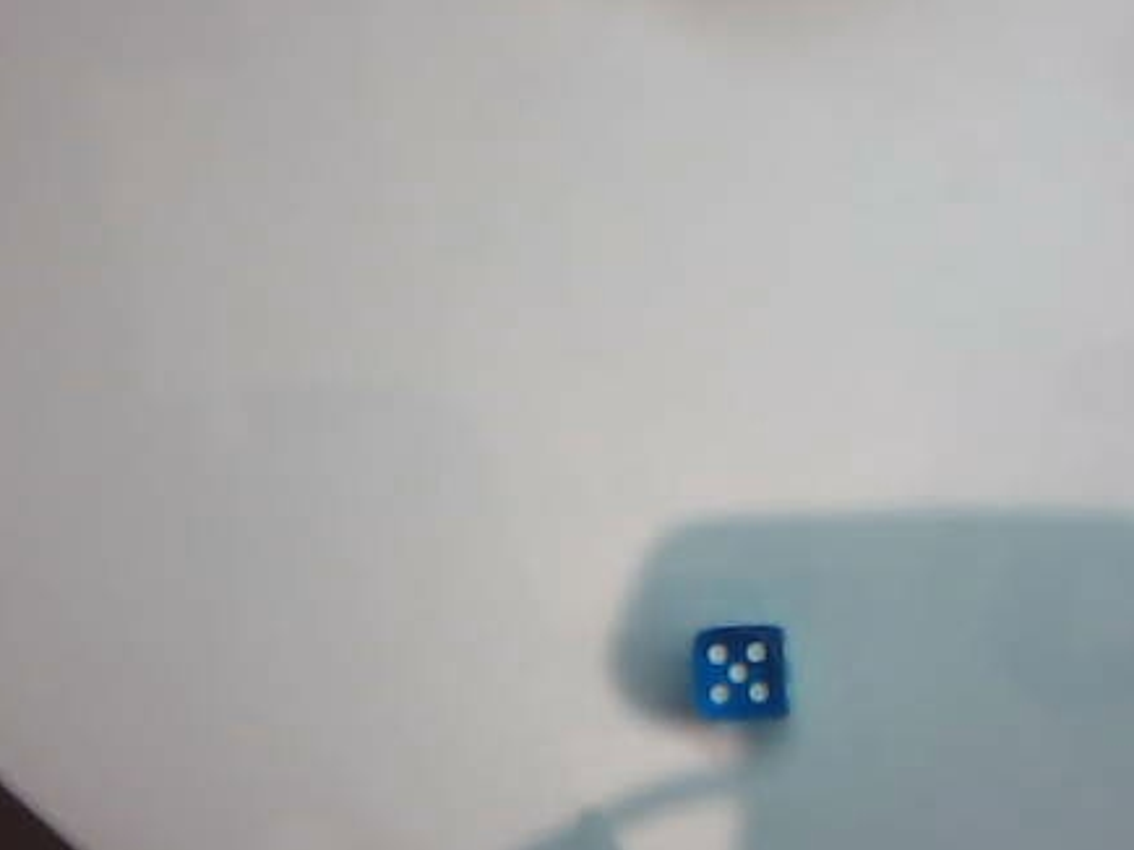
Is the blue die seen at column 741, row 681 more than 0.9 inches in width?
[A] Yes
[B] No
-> [B] No
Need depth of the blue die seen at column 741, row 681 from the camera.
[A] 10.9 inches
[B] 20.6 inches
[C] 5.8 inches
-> [C] 5.8 inches
